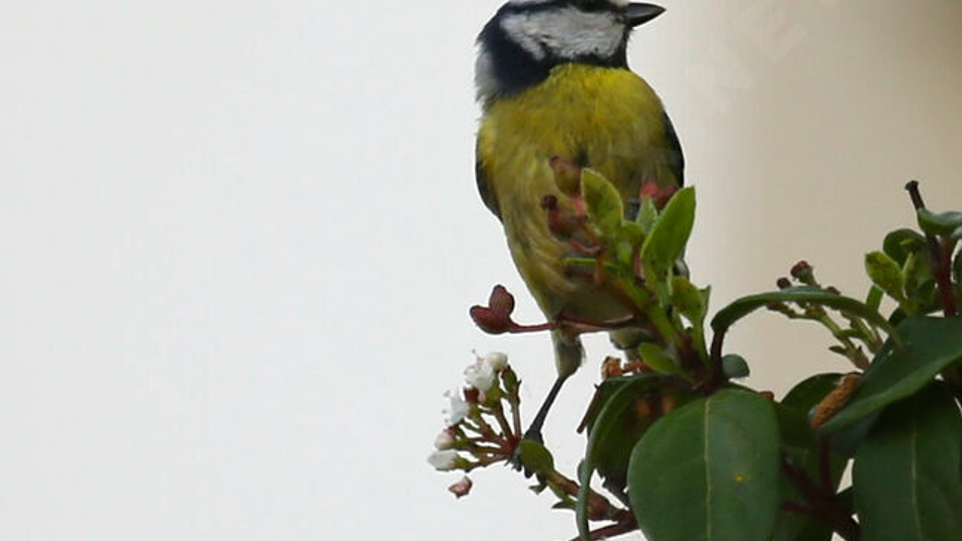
**How far is the white flower cluster at pixel [463, 409] from me, looking through this camera (centimeters)?**
45.4 centimeters

**Please tell me the depth of the green leaf at pixel [931, 358] as seen from the camera. (in centimeters)**
41.2 centimeters

**Depth estimate for the spot at pixel [696, 362], please. (in centimeters)**
42.9 centimeters

**Tell me the distance from the viewpoint to the spot at pixel [742, 413]. (in centimeters)**
41.2 centimeters

**The spot at pixel [658, 455] is how far from the camera (centimeters)?**
41.4 centimeters

